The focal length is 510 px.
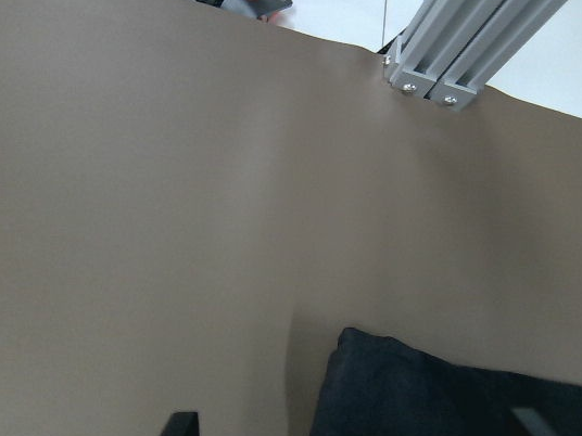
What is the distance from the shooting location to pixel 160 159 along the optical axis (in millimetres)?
311

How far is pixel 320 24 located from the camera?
1.622 ft

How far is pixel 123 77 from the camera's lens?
1.077ft

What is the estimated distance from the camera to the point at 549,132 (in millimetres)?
394

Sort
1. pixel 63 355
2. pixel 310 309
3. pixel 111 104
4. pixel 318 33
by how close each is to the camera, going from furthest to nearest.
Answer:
pixel 318 33, pixel 111 104, pixel 310 309, pixel 63 355

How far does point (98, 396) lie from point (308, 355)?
110 millimetres

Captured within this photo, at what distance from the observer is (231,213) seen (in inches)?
12.11

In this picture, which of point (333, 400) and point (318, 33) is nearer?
point (333, 400)

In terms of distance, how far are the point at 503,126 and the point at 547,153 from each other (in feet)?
0.135

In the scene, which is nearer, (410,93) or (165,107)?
(165,107)

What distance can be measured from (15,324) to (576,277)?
35.3cm

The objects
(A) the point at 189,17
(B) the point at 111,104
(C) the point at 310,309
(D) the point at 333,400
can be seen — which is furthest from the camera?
(A) the point at 189,17

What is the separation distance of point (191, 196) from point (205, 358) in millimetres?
97

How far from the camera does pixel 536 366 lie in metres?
0.314

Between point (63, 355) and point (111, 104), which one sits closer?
point (63, 355)

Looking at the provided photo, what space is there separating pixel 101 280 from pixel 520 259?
0.271m

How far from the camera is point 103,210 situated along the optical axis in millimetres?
289

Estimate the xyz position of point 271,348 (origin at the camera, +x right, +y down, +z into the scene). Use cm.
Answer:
(-1.0, 7.2, 27.7)

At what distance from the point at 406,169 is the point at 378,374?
14.4cm

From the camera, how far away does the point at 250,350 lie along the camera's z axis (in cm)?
27.4

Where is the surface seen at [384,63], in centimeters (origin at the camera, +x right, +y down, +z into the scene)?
(6.9, -11.4, 37.4)

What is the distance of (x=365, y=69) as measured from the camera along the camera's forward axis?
0.376 metres

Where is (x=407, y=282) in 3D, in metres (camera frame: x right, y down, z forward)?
(0.074, 0.041, 0.317)
